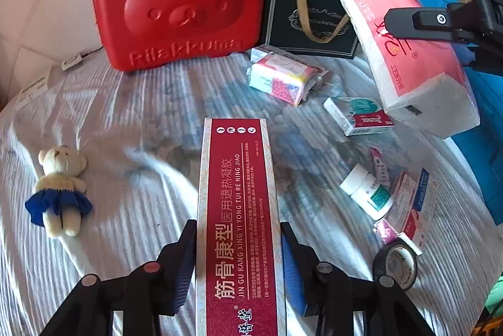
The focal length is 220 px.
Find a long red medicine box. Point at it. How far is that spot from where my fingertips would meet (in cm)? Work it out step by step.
Where the fingertips would meet: at (234, 227), depth ≈ 13.1 cm
Long red medicine box: at (239, 232), depth ≈ 10.6 cm
Forward = object depth - fingertip depth = 10.6 - 13.1 = -2.5 cm
Right of the fingertips ≈ 0.2 cm
Down from the fingertips ≈ -0.4 cm
Distance = √(forward² + right² + down²) = √((-2.5)² + 0.2² + (-0.4)²) = 2.5 cm
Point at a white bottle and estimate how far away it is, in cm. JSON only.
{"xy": [369, 192], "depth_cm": 18.8}
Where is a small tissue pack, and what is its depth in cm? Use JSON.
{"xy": [281, 78], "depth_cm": 28.0}
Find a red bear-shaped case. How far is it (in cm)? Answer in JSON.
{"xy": [181, 7], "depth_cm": 24.7}
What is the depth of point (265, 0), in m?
0.307
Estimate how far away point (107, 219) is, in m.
0.183
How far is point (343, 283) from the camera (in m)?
0.065
